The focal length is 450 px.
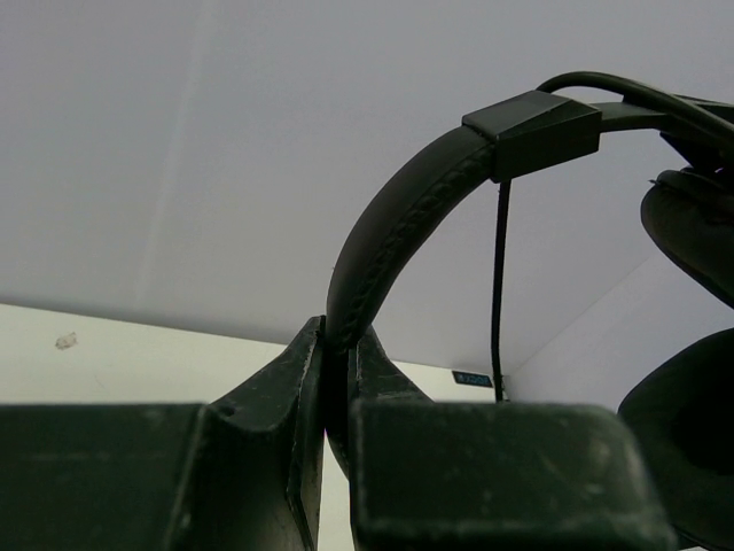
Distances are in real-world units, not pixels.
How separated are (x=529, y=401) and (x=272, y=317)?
0.612 metres

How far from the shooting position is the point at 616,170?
67.7 centimetres

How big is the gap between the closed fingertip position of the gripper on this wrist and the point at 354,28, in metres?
0.435

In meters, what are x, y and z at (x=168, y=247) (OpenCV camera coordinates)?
(-0.270, -0.046, 0.637)

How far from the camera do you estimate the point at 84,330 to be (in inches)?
26.18

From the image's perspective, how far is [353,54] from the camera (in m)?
0.496

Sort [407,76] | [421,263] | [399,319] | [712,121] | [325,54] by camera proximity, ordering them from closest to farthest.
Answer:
[712,121], [325,54], [407,76], [421,263], [399,319]

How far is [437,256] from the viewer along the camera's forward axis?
2.433 ft

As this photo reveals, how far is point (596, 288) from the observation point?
2.888 ft

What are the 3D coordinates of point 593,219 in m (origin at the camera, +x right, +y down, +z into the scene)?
(0.391, -0.100, 0.744)

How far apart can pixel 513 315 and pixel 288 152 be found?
0.565 metres

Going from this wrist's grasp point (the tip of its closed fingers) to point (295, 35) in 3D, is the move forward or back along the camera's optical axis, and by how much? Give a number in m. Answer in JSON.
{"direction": "forward", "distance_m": 0.323}

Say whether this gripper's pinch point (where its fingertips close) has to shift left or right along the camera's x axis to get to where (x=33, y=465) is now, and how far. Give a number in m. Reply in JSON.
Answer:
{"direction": "left", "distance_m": 0.017}

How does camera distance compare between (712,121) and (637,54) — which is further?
(637,54)

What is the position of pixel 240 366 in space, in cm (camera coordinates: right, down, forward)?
(-19.5, 14.3, 74.3)

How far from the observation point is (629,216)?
75.2 centimetres

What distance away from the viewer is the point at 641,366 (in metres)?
0.804

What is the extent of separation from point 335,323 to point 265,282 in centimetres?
61.6

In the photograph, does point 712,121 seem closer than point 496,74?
Yes

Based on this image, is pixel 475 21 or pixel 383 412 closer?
pixel 383 412

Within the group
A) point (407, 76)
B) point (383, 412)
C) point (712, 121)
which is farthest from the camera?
point (407, 76)

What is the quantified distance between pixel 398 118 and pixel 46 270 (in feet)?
1.724

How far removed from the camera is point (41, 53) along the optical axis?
0.442 m

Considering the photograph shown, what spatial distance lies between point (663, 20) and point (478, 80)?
224mm

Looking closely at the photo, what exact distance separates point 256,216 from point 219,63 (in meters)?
0.206

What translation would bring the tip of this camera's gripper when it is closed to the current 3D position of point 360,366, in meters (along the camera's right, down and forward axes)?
(0.006, 0.002, -0.050)

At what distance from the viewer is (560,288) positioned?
86.0cm
